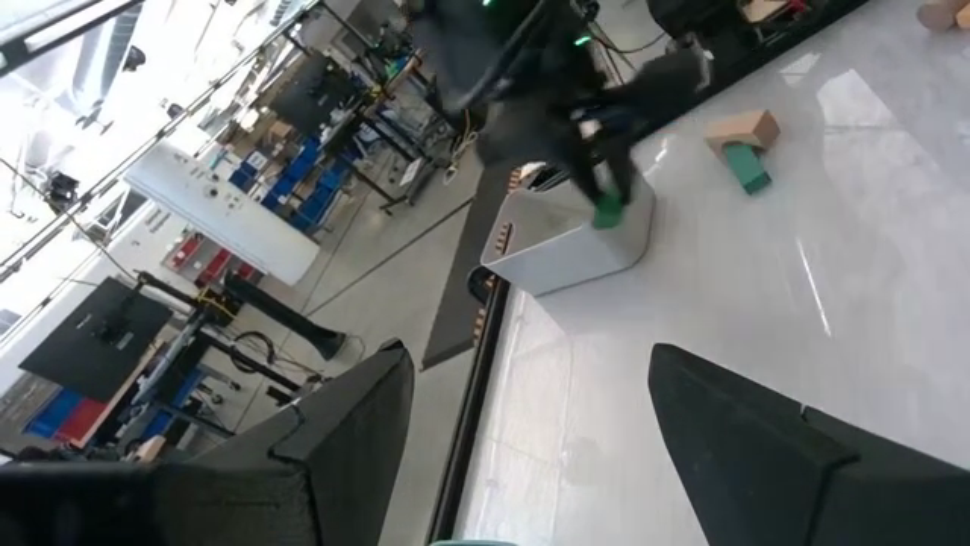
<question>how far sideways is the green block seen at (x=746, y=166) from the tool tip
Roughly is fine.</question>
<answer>Right 0.23 m</answer>
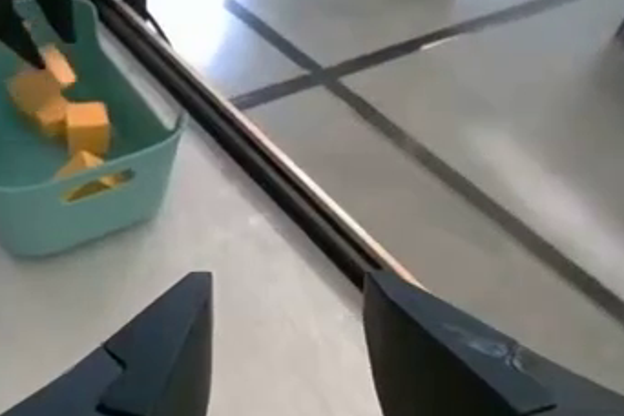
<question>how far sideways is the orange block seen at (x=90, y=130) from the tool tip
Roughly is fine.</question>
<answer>Left 0.13 m</answer>
